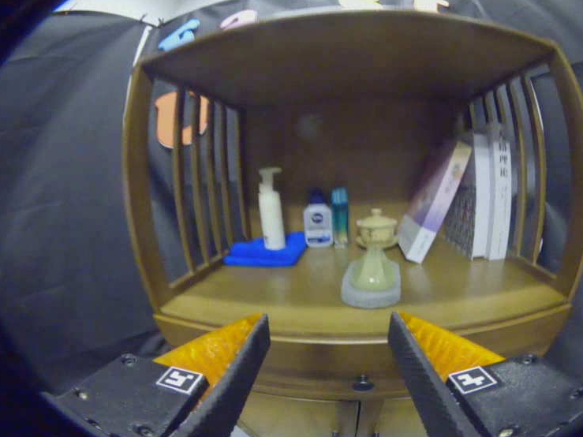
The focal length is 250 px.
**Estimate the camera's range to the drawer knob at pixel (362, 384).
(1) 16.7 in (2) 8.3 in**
2

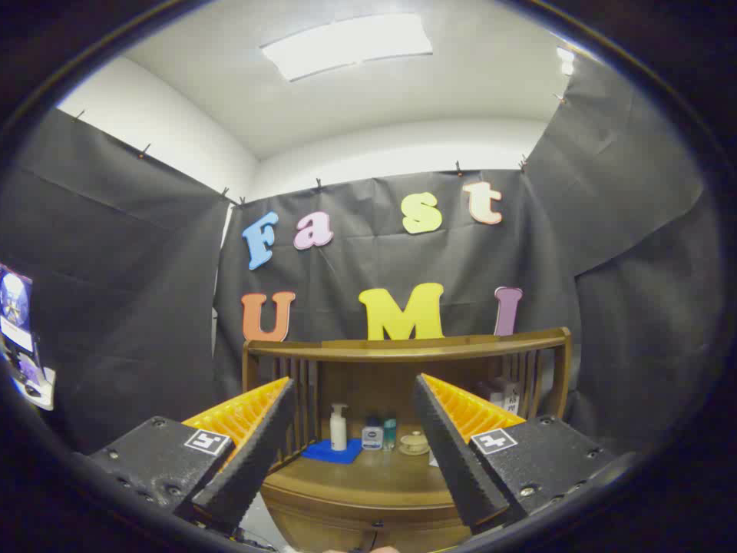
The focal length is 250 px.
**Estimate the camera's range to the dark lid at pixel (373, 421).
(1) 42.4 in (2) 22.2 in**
2

